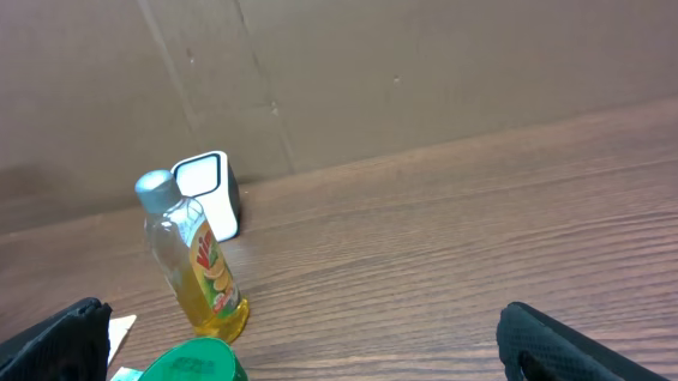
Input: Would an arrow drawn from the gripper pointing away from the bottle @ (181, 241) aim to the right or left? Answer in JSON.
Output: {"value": "right"}
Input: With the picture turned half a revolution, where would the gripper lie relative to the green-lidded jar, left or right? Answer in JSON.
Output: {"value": "left"}
